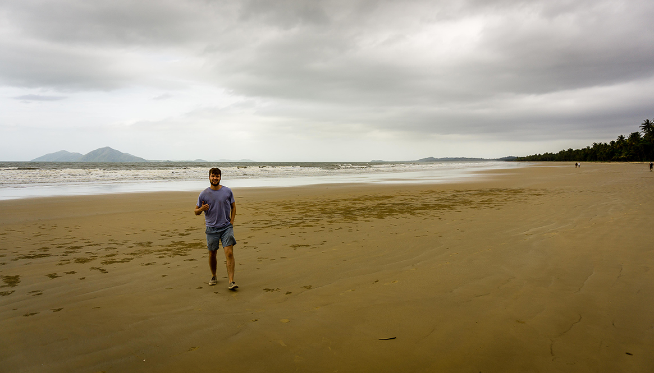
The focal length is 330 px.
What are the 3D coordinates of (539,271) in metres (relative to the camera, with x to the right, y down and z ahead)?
(3.43, 1.38, 5.40)

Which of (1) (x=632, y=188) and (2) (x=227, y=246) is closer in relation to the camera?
(2) (x=227, y=246)

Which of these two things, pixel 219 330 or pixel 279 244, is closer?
pixel 219 330

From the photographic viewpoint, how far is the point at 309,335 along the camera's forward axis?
360cm

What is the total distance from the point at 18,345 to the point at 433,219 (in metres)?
9.33

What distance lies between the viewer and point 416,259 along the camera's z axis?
6.21 metres

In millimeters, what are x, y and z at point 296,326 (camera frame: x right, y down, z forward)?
(-345, 1593, 3812)

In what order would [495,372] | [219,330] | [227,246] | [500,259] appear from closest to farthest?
1. [495,372]
2. [219,330]
3. [227,246]
4. [500,259]

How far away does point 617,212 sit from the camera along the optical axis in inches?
412

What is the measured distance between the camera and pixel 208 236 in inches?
205

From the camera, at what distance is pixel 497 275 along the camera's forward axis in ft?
17.3

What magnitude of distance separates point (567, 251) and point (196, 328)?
6683mm

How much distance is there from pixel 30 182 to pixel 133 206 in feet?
65.2

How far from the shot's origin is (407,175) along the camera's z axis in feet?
129

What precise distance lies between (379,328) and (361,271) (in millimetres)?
1977

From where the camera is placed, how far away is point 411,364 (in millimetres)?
3068

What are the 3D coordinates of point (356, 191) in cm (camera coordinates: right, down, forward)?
(172, 30, 1977)

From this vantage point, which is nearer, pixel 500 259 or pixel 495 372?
pixel 495 372

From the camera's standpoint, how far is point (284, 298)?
4617 mm

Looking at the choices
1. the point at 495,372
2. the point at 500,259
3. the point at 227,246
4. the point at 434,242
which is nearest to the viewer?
the point at 495,372

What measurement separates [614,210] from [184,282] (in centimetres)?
1292

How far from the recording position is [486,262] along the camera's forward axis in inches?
235

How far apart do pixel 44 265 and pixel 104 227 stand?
3.68 m
